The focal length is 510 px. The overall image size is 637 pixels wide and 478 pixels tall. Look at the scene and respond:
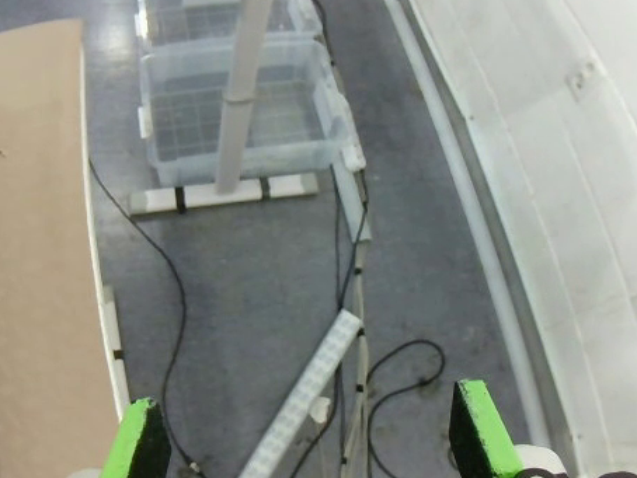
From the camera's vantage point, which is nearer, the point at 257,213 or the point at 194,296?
the point at 194,296

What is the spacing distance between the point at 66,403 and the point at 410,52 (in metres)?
1.66

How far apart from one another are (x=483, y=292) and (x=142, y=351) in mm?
930

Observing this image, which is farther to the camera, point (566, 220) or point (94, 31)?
point (94, 31)

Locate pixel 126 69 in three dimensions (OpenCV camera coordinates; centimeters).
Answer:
(-58.8, -52.7, 144.5)

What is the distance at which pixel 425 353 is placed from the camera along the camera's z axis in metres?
1.29

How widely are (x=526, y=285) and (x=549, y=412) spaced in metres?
0.36

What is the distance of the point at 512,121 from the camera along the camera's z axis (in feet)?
4.32

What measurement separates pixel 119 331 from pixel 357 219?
685 mm

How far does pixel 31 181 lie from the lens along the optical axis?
35.0 cm

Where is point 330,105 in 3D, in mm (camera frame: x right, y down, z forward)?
(32, -370, 1388)

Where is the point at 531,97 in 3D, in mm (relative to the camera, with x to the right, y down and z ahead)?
(552, -378, 1229)

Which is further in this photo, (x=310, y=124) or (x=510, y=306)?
(x=310, y=124)

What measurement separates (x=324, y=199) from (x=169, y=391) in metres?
0.65

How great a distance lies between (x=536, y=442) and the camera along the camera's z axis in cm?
125.0

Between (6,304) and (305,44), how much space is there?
128.5cm

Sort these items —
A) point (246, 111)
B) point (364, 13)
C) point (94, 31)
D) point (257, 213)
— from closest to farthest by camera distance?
point (246, 111), point (257, 213), point (94, 31), point (364, 13)

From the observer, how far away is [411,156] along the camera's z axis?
1.52 metres

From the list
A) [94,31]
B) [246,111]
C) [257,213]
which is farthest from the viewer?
[94,31]

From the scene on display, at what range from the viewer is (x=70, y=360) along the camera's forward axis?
310mm

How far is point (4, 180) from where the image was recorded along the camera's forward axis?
1.134 feet

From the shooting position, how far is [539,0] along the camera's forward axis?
1.12 metres

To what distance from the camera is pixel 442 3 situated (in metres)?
1.52
